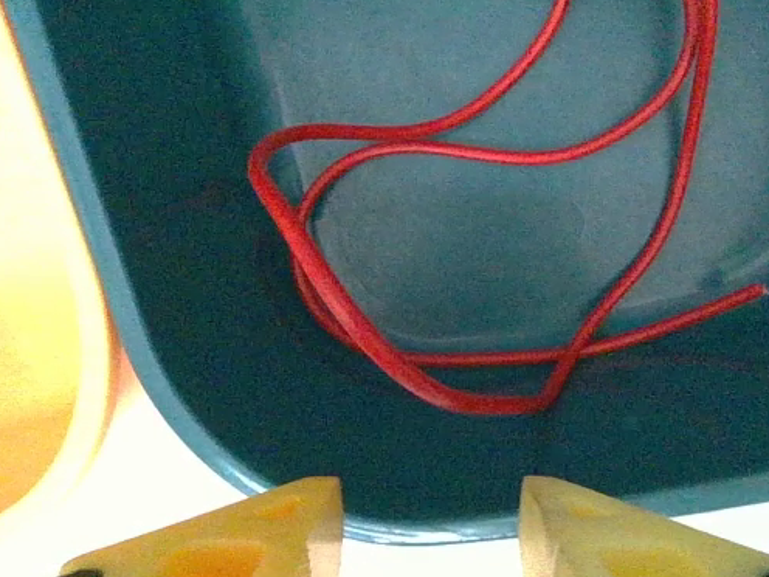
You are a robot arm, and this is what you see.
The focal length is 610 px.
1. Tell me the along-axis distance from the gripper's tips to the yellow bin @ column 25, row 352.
82 mm
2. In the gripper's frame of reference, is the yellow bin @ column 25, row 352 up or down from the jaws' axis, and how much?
down: 25 mm
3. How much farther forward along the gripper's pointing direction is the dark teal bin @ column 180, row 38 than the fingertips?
74 mm
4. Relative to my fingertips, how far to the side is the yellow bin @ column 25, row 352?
left: 121 mm
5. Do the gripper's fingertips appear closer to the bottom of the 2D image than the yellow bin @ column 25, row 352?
yes
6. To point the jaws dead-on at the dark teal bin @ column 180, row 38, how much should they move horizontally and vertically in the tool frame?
left: 55 mm and up: 62 mm
